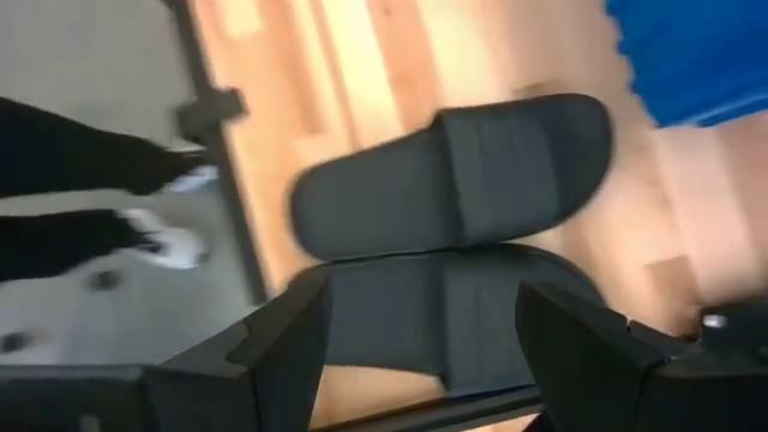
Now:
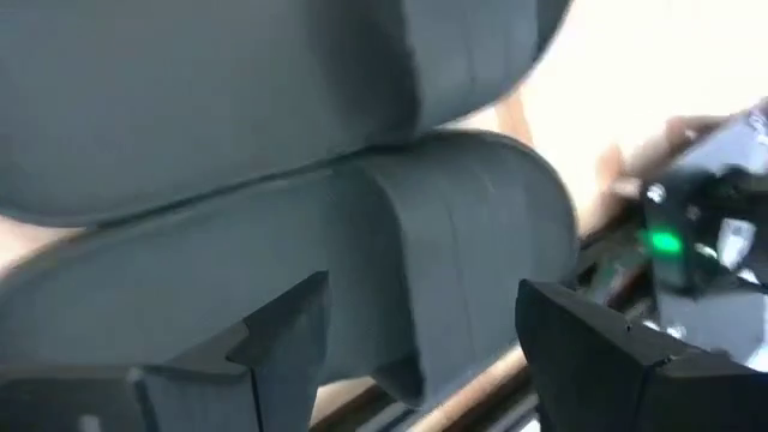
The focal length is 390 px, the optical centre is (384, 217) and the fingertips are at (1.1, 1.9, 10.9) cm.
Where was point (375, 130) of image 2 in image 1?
[450, 239]
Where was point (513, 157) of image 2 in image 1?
[546, 263]
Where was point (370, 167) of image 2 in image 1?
[443, 256]
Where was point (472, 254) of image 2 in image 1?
[493, 312]
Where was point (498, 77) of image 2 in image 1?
[518, 221]
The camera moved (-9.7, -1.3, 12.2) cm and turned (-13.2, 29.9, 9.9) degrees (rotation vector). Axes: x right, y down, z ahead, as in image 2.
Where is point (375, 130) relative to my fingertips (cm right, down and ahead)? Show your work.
Same point in image 1: (450, 239)
Lens distortion: small
Corrected for the turn = (450, 239) rotated by (13.2, -29.9, -9.9) degrees = (234, 152)
Disparity in x = 234 - 375 = -141 px
Pixels from centre = 234 - 384 = -150 px
Depth = (focal length * move right - pixels from centre * move ahead) / disparity = (390 * (-9.7) - (-150) * 12.2) / (-141) = (-3783 - (-1830)) / (-141) = -1953 / (-141) = 13.9 cm
Right of the camera = (x - centre x) * depth / focal length = (375 - 384) * 13.9 / 390 = -0.3 cm
Down from the camera = (y - centre y) * depth / focal length = (130 - 217) * 13.9 / 390 = -3.1 cm
Offset = (right, down, depth) - fingertips = (-0.3, -3.1, 13.9) - (1.1, 1.9, 10.9) = (-1.4, -5.0, 3.0) cm
Between the fingers? no
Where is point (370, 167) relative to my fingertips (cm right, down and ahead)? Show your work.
Same point in image 1: (443, 256)
Lens distortion: small
Corrected for the turn = (443, 256) rotated by (13.2, -29.9, -9.9) degrees = (230, 171)
Disparity in x = 230 - 370 = -140 px
Pixels from centre = 230 - 384 = -154 px
Depth = (focal length * move right - pixels from centre * move ahead) / disparity = (390 * (-9.7) - (-154) * 12.2) / (-140) = (-3783 - (-1878.8)) / (-140) = -1904.2 / (-140) = 13.6 cm
Right of the camera = (x - centre x) * depth / focal length = (370 - 384) * 13.6 / 390 = -0.5 cm
Down from the camera = (y - centre y) * depth / focal length = (167 - 217) * 13.6 / 390 = -1.7 cm
Offset = (right, down, depth) - fingertips = (-0.5, -1.7, 13.6) - (1.1, 1.9, 10.9) = (-1.6, -3.6, 2.7) cm
Between the fingers? no
